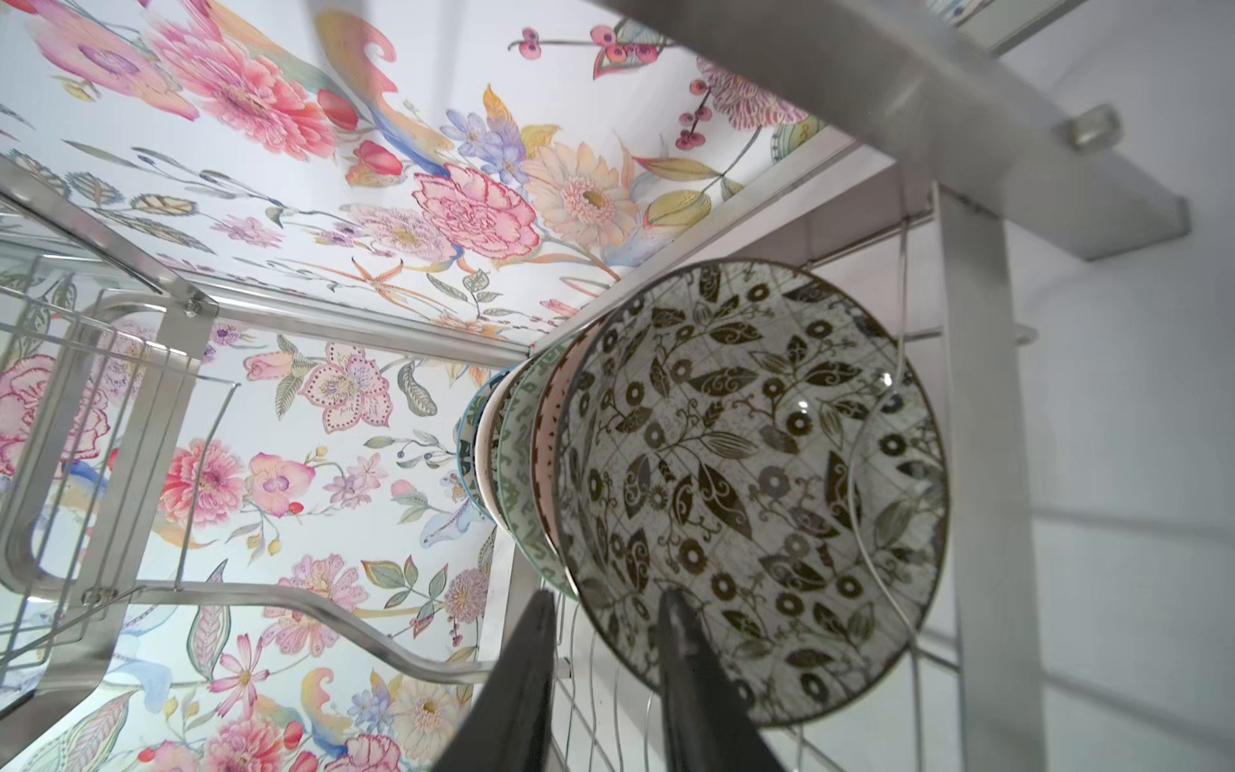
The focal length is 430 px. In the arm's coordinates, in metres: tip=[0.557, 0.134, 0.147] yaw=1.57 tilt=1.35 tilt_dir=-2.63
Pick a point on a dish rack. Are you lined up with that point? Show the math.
Dish rack: at (992, 154)
Where the gripper would land if it went straight down: (857, 618)
Gap right in the picture ≈ 0.082 m
Gap up in the picture ≈ 0.080 m
Picture right, in the arm's axes = (cos(yaw), sin(yaw)) = (cos(1.57), sin(1.57)) = (0.001, 1.000)
Picture up, in the arm's axes = (-sin(yaw), cos(yaw)) = (-1.000, 0.001)
Move = gap right * picture right + gap up * picture up = 0.082 * (0.001, 1.000) + 0.080 * (-1.000, 0.001) = (-0.080, 0.082) m
Goal = tip + move = (0.557, 0.134) + (-0.080, 0.082) = (0.477, 0.216) m
Length of the move = sqrt((-0.080)^2 + 0.082^2) = 0.115 m
Lined up (within 0.02 m)? 0.115 >= 0.02, so no
